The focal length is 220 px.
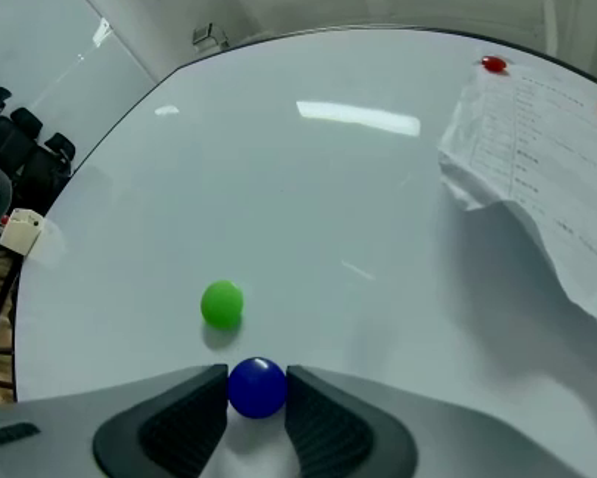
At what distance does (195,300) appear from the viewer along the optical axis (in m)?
0.137

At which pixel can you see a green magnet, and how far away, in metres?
[221,304], 0.120 metres

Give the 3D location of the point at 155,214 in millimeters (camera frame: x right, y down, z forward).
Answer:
(-147, -28, 202)

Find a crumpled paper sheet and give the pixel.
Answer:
[559, 205]

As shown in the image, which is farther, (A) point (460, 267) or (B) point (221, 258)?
(B) point (221, 258)

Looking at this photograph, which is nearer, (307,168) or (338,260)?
(338,260)

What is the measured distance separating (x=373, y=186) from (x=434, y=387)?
118 mm

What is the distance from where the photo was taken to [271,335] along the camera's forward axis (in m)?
0.114

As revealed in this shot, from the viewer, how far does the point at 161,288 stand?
0.150 m

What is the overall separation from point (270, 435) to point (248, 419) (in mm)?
15

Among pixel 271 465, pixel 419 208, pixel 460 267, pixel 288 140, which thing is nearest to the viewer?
pixel 271 465

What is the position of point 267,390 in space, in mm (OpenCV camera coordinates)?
(-13, 77, 98)

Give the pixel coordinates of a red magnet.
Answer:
[494,67]

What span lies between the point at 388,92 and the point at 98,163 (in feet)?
2.088

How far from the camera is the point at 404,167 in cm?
14.7

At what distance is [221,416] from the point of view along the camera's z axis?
8.8 cm

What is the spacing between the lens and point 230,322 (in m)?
0.118

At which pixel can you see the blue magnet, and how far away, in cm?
(258, 387), 9.7 cm

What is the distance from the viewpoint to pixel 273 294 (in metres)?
0.127

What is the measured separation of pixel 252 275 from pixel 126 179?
30.2 centimetres

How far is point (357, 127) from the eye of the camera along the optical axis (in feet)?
0.587
